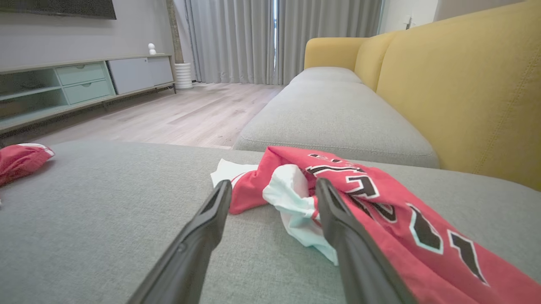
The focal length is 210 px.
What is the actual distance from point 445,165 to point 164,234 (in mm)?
652

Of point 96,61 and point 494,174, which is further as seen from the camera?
point 96,61

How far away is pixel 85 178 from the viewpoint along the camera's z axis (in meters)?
0.318

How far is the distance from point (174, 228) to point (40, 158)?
0.320 m

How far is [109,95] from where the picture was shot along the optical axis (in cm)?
194.2

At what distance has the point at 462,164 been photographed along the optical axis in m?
0.483

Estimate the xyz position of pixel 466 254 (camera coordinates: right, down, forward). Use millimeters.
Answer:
(145, 64, 148)

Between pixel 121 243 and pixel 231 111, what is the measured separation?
1.982 meters

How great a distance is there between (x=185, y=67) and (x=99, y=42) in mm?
1046

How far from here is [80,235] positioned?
0.220 meters

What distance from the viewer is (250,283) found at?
0.174 m

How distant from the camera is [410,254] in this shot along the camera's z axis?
0.441 ft

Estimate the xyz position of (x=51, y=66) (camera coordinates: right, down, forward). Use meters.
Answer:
(-1.645, -0.768, 1.470)

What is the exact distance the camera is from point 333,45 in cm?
232.0

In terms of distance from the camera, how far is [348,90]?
1055mm

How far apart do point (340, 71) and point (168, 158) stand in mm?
1963

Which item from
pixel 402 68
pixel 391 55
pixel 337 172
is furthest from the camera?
pixel 391 55

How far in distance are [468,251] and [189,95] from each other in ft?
10.027

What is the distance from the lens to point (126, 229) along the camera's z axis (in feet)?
0.740

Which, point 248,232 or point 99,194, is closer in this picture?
point 248,232

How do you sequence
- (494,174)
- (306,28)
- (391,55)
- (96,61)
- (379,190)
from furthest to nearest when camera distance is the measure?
(306,28) > (96,61) > (391,55) > (494,174) > (379,190)

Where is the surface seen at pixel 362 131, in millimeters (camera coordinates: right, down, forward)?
(247, -101, 565)

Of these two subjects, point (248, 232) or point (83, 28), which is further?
point (83, 28)
